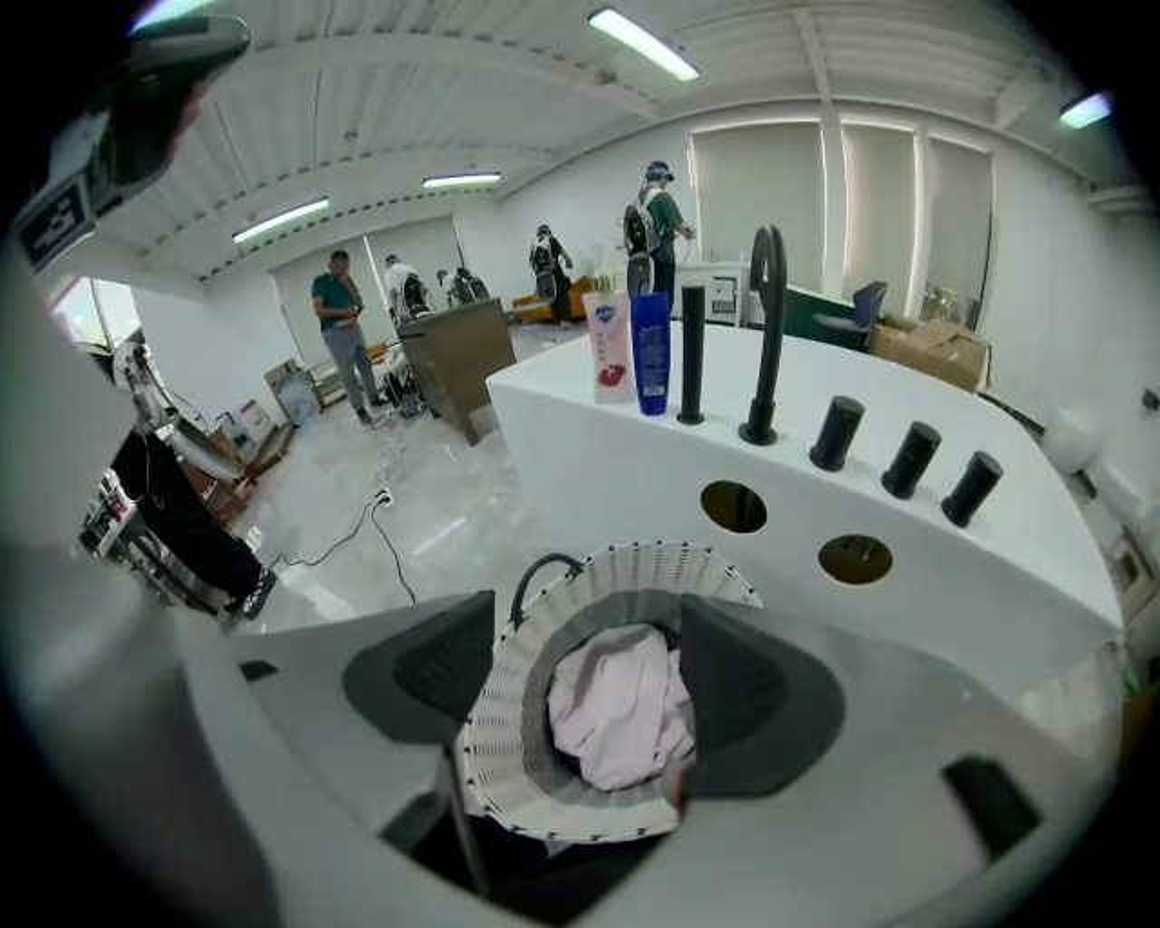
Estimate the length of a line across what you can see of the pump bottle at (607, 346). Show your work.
True size: about 18.8 cm
Opposite edges: (604, 291), (611, 404)
Size in the image = sqrt((611 - 604)^2 + (404 - 291)^2) = 113 px
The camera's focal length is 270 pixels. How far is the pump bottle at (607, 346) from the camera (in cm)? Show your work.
Depth = focal length * true size / size in the image = 270 * 18.8 / 113 = 44.9 cm
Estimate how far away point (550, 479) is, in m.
0.792
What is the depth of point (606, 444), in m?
0.538
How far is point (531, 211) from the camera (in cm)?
418.5
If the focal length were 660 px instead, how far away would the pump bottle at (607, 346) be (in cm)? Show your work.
Depth = focal length * true size / size in the image = 660 * 18.8 / 113 = 109.8 cm
